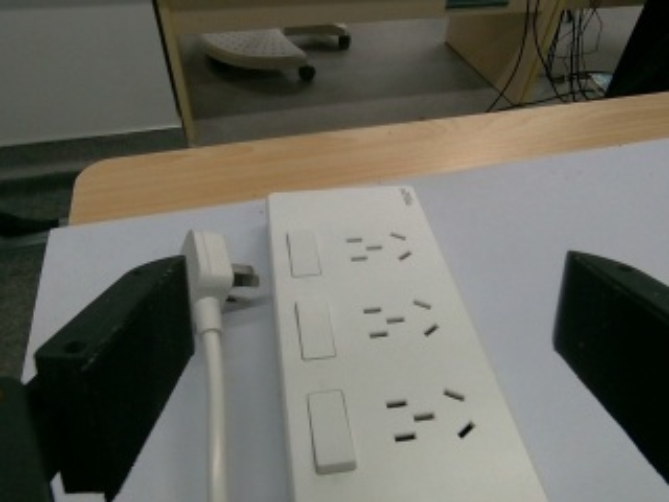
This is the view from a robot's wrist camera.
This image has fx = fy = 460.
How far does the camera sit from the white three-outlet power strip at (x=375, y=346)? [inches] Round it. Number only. 8
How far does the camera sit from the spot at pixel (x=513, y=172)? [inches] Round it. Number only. 13
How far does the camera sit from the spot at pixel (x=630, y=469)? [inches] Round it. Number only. 7
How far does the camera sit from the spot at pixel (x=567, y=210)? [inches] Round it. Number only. 12
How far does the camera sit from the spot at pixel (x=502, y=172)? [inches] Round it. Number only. 13
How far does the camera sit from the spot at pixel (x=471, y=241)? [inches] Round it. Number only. 11
